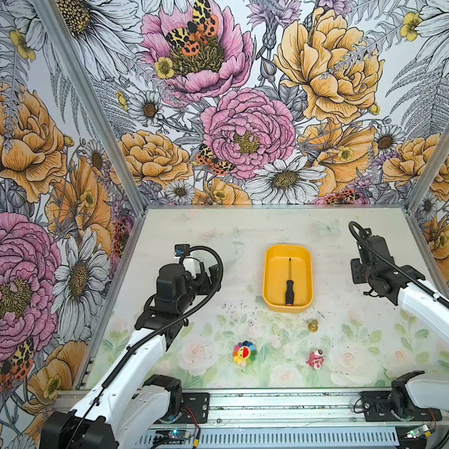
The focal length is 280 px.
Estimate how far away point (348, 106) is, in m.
0.95
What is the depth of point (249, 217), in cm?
121.8
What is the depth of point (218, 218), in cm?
122.4
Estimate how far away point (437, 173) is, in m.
1.10
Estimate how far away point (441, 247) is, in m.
1.09
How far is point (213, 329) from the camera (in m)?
0.90
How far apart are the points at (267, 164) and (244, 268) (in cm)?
41.2
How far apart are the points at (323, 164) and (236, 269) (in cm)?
53.1
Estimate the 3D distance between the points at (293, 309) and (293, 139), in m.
0.60
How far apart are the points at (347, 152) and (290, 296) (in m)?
0.58
